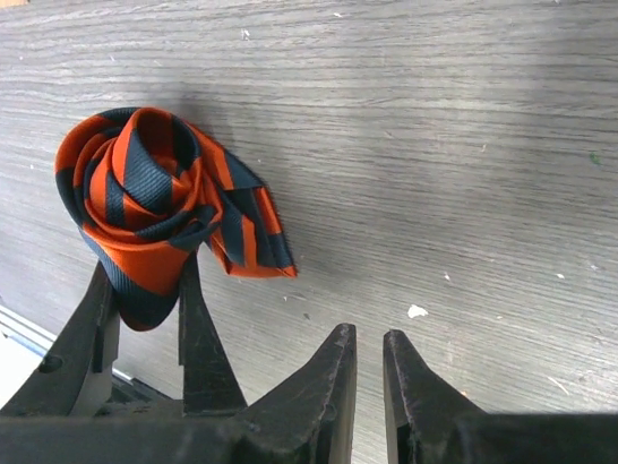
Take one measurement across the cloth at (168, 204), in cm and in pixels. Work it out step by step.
True size: about 7.4 cm
Edge pixels: (82, 236), (254, 174)
Size in the image = sqrt((254 - 82)^2 + (236 - 174)^2) = 183 px
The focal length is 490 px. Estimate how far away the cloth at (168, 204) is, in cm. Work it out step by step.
Distance from the camera = focal length * true size / size in the image = 490 * 7.4 / 183 = 19.8 cm
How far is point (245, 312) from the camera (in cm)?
29.6
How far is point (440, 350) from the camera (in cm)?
22.0
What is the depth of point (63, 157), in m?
0.202
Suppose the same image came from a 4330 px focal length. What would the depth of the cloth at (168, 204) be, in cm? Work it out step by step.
Distance from the camera = focal length * true size / size in the image = 4330 * 7.4 / 183 = 175.1 cm
